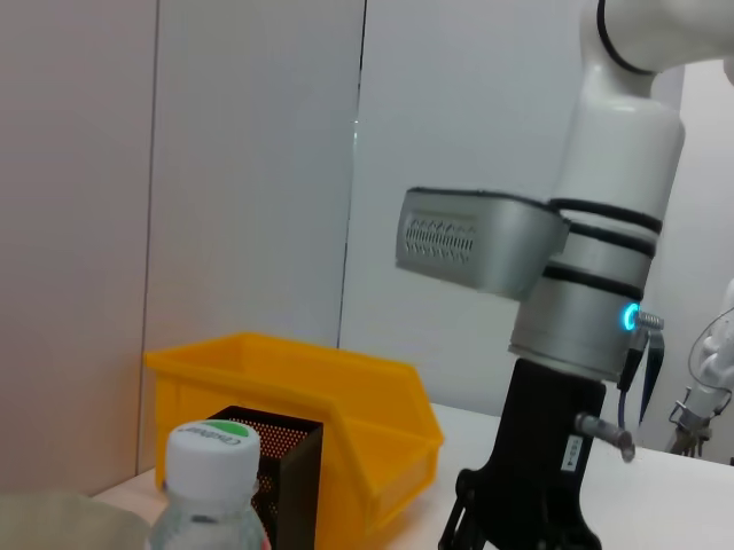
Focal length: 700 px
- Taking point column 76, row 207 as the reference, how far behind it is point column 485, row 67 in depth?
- 370 mm
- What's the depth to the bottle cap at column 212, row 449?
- 231 mm
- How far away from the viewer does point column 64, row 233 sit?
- 517 mm
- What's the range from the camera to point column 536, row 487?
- 367 mm
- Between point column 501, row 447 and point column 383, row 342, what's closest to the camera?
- point column 501, row 447
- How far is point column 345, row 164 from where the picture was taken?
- 950 mm
